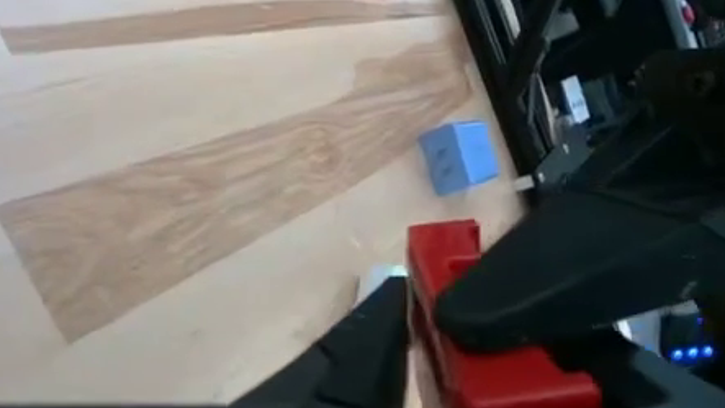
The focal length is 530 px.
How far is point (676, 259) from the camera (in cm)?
7.4
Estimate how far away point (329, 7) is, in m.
0.32
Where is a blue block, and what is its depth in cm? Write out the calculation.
Pixel: (454, 143)
Edges: (449, 123), (469, 185)
Size in pixels = sqrt((469 - 449)^2 + (185 - 123)^2) = 65 px
Real size ≈ 4.4 cm
Depth = focal length * real size / size in pixels = 530 * 4.4 / 65 = 35.9 cm
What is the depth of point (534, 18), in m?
0.45
